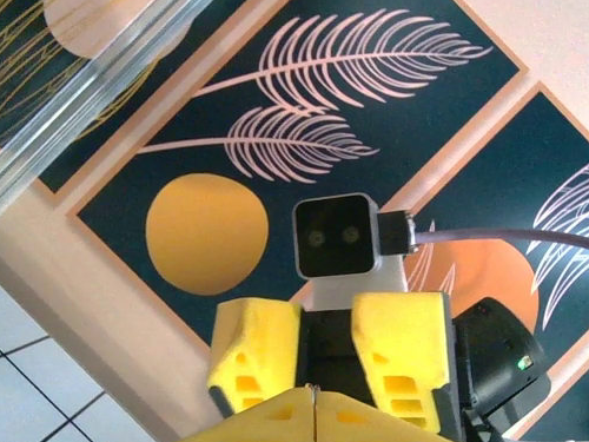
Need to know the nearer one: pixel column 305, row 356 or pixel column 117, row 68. pixel column 305, row 356
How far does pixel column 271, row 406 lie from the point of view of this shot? about 0.081m
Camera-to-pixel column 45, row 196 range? about 0.684m
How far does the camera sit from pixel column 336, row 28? about 0.686m
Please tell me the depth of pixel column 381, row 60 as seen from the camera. about 0.685m
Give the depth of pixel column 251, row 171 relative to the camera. about 0.684m
